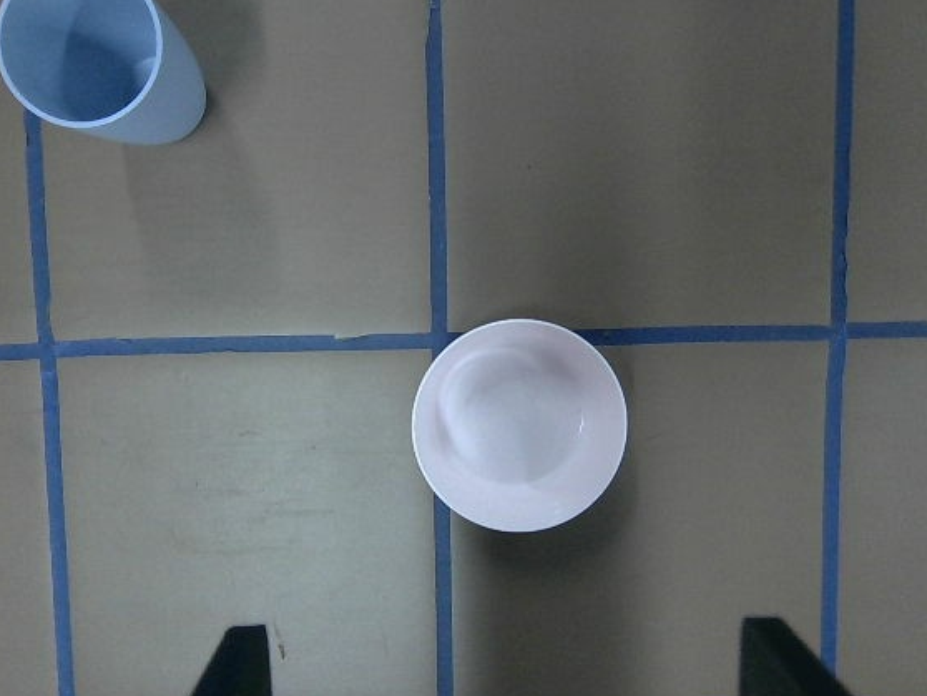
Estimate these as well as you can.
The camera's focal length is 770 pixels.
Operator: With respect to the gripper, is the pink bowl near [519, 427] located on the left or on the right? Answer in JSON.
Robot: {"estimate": "right"}
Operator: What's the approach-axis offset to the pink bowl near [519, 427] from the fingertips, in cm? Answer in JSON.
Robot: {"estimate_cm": 30.9}
